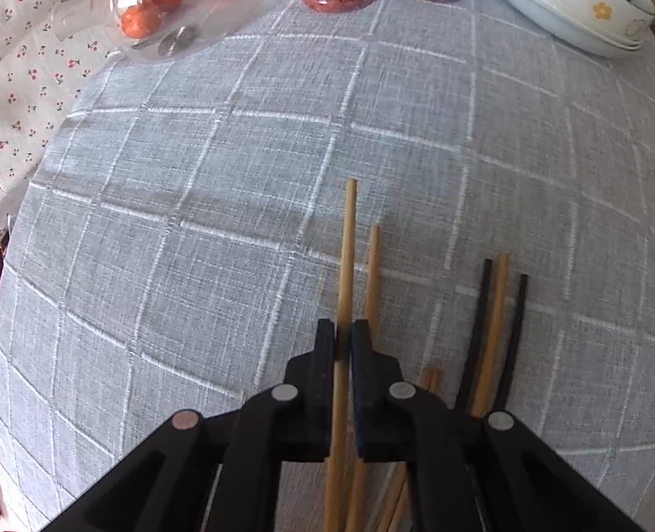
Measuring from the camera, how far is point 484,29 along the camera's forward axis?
16.5 cm

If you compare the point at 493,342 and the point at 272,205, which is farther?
the point at 272,205

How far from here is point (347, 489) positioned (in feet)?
0.405

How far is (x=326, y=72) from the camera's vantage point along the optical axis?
0.540 ft

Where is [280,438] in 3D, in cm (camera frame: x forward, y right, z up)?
(6.8, -1.2, -4.1)

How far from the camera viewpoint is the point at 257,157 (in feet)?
0.516

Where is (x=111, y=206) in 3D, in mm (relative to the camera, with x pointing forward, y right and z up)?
(162, -133, 35)

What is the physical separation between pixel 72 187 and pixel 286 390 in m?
0.213

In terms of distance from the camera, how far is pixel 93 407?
0.458 ft

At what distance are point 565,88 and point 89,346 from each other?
0.352 metres

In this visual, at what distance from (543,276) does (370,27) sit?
18.9 centimetres

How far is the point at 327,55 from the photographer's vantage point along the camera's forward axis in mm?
167

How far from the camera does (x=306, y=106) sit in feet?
0.528

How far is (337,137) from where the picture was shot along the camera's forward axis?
6.12 inches

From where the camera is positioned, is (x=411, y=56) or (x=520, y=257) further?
(x=411, y=56)

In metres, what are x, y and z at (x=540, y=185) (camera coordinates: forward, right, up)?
(0.142, 0.115, 0.043)

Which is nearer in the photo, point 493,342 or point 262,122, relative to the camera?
point 493,342

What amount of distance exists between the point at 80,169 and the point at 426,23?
268 mm

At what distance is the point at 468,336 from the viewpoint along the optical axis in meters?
0.133

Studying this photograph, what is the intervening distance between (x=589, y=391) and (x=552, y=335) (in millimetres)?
45

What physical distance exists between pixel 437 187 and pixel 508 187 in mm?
40
